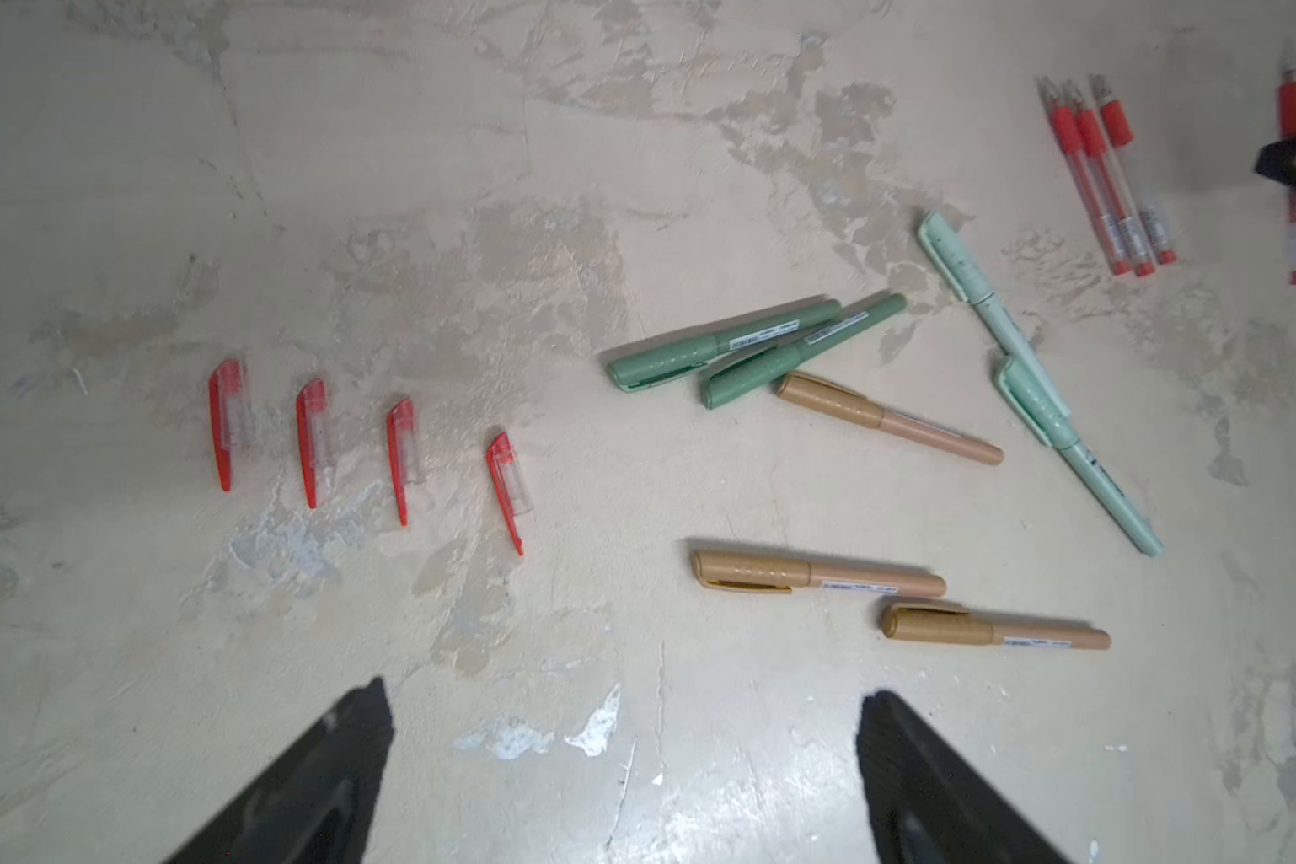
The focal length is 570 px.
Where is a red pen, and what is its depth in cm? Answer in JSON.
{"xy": [1062, 116], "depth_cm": 38.5}
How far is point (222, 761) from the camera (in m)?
0.220
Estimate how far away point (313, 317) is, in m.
0.261
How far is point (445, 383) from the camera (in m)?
0.268
